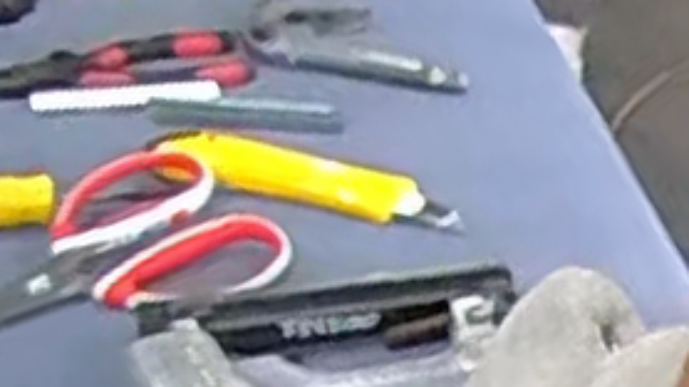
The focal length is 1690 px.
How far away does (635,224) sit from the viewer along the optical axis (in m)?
0.890

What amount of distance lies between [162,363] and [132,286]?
0.344 ft

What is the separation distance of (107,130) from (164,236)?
0.140m

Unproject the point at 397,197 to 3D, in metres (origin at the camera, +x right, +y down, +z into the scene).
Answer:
(0.028, 0.002, 0.883)

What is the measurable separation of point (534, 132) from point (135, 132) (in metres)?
0.222

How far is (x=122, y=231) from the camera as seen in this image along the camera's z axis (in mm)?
828

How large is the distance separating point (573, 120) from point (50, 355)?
363 mm

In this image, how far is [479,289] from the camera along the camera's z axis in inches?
31.21

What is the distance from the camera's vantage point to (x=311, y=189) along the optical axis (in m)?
0.880

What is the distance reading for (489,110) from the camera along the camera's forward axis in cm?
97.4

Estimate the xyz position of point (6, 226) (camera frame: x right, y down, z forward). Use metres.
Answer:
(-0.165, 0.017, 0.843)

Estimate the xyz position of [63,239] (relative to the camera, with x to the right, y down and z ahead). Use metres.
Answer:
(-0.133, 0.022, 0.818)

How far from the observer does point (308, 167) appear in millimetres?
885

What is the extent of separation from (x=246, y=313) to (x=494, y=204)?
7.31 inches

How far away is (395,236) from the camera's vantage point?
863mm

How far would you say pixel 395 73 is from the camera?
1.012m

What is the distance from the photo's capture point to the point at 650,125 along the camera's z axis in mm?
2664
